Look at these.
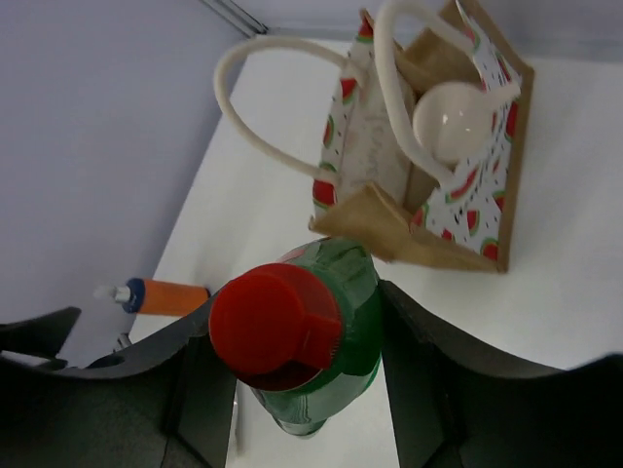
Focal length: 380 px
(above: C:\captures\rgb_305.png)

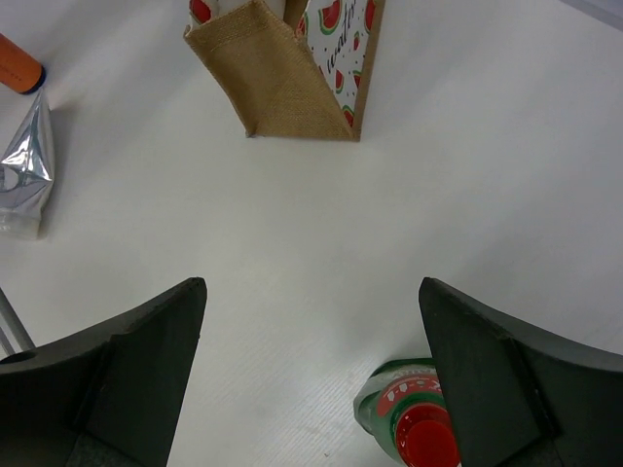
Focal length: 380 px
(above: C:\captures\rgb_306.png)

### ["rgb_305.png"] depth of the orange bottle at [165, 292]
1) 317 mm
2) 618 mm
2

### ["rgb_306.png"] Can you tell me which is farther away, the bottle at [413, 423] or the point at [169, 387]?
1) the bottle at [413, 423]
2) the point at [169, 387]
1

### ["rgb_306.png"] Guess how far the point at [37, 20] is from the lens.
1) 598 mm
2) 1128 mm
1

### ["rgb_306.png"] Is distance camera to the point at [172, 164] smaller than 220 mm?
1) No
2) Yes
1

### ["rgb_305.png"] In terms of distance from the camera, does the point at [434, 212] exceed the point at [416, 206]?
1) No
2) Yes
1

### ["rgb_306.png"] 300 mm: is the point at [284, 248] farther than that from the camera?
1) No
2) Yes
2

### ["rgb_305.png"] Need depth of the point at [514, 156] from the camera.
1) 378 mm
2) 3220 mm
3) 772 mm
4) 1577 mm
1

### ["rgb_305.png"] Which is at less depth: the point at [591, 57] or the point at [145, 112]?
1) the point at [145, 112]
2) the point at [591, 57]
2

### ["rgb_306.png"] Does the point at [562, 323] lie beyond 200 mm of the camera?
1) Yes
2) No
1

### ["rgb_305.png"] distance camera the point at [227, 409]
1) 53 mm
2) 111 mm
2

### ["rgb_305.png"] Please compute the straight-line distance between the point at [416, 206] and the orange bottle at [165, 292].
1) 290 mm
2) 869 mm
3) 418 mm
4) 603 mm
3

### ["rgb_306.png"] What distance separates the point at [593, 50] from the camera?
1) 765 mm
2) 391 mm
2

